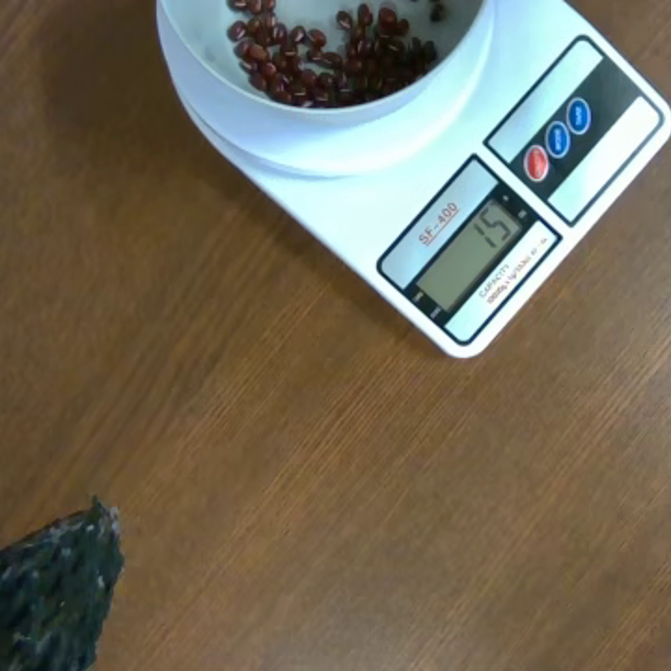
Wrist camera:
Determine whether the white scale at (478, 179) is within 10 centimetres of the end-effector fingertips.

No

